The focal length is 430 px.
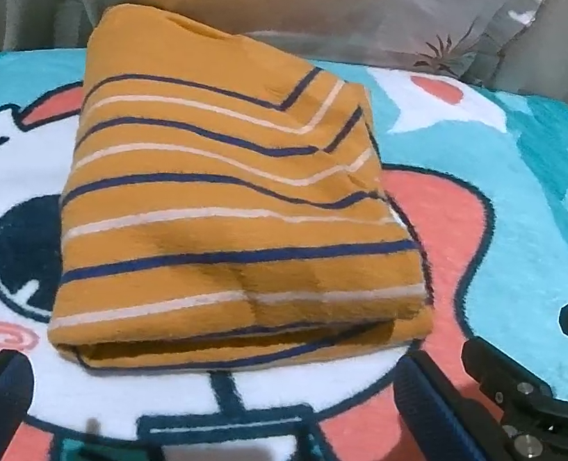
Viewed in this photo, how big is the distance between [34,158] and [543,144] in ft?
1.664

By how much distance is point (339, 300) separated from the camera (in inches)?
7.63

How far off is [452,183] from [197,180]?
0.235 metres

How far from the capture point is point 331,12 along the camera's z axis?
34.5 cm

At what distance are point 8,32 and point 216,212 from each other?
1.229 feet

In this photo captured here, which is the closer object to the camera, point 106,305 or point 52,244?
point 106,305

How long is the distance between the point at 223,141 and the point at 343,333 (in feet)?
0.419

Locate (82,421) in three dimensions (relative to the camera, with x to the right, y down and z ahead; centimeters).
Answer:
(-10.5, 10.4, 19.5)

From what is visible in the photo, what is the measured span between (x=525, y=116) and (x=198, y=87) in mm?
404

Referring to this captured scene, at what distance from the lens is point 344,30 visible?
0.366 meters

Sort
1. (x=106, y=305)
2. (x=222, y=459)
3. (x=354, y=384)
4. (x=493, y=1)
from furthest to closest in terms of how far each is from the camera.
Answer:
(x=493, y=1) > (x=354, y=384) > (x=222, y=459) > (x=106, y=305)

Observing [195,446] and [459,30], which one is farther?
[459,30]

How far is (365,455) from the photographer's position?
0.220 metres

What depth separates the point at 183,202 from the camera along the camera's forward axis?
19.0cm

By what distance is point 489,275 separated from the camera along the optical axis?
304 mm

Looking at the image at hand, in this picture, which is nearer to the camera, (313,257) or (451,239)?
(313,257)

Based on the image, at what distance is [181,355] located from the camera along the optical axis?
0.211 meters

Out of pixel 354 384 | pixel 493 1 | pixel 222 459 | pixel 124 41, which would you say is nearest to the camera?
pixel 222 459

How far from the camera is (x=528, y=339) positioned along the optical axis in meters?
0.280

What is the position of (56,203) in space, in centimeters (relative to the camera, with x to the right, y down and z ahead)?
(-15.1, -1.8, 25.7)

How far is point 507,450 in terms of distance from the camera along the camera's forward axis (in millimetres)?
74

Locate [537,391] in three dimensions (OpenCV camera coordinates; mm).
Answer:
(97, 59, 131)

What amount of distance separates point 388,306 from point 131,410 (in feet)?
0.473
